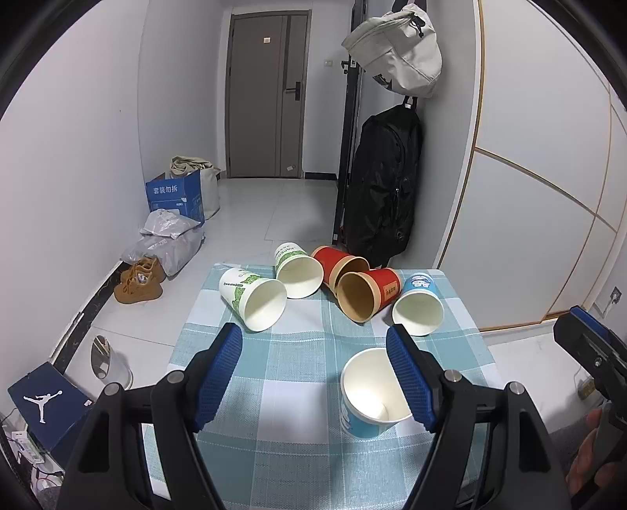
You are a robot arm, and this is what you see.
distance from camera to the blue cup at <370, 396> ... 22.2cm.
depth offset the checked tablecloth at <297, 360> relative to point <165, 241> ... -77.8cm.
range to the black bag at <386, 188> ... 55.8cm.
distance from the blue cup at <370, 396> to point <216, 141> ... 268.0cm.
